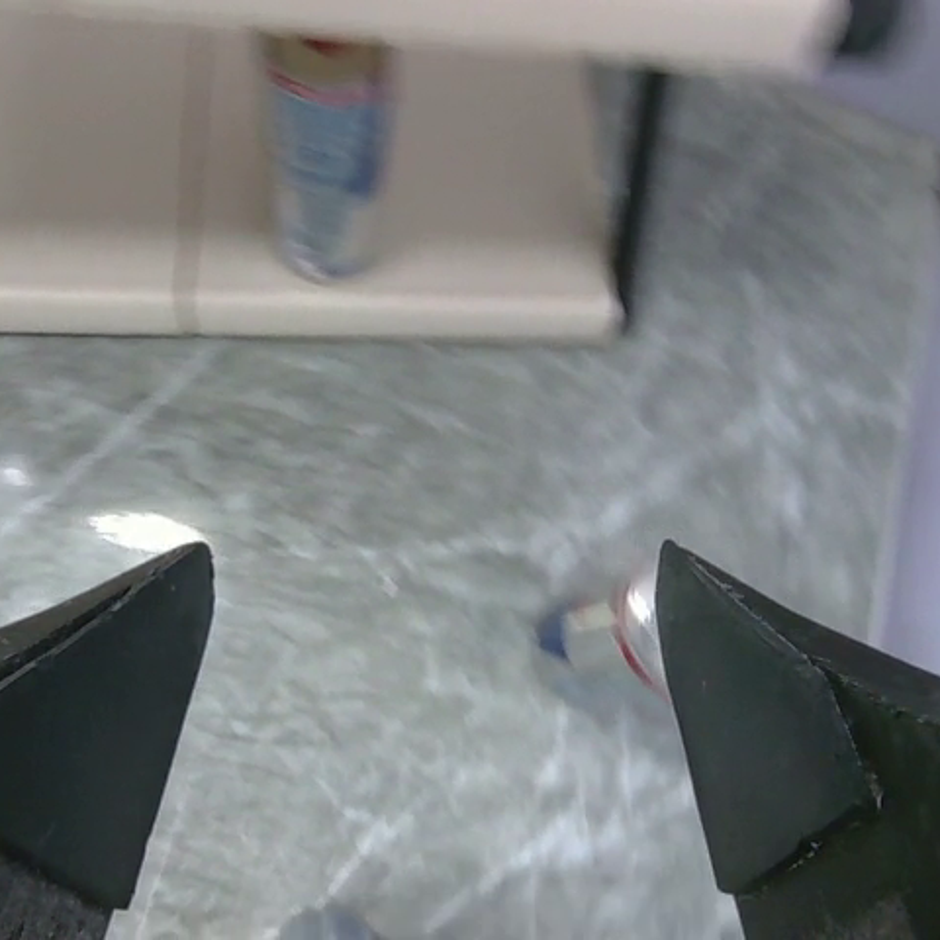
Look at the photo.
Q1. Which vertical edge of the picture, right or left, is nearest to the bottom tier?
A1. Left.

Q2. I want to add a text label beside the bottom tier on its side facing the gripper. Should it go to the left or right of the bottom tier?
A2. Right.

